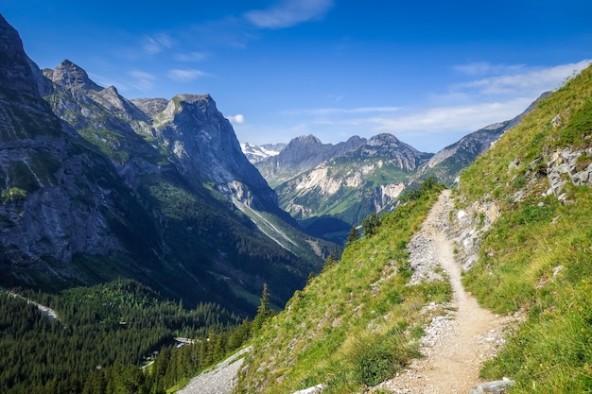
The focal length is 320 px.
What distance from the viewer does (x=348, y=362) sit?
46.5 ft

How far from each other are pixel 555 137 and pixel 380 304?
18377 millimetres

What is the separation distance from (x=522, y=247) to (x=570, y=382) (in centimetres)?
1566

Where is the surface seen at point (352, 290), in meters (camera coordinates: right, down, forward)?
(5.25, 8.74, 29.88)

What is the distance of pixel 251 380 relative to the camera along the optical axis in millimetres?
33938

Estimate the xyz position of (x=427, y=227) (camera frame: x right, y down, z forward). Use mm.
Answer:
(13684, 3139, 33188)

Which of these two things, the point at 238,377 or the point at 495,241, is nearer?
the point at 495,241

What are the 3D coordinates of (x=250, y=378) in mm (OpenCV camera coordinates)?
(-4982, 19721, 34750)

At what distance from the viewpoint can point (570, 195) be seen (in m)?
19.8

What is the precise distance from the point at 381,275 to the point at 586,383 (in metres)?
23.1

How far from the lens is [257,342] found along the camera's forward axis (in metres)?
40.5

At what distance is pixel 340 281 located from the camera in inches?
1371

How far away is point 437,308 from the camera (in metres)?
18.8

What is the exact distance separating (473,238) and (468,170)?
14771 mm

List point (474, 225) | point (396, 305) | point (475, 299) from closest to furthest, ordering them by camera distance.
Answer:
point (475, 299)
point (396, 305)
point (474, 225)

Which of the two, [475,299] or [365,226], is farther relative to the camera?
[365,226]

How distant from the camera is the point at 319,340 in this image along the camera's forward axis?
26.0 metres

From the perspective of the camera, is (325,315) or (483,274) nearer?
(483,274)

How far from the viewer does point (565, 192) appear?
20.4m

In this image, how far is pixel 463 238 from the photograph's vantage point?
91.5ft

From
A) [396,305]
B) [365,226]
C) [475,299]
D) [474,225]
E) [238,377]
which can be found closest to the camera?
[475,299]

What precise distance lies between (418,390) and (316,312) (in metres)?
21.9

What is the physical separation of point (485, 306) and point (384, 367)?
8.47 m
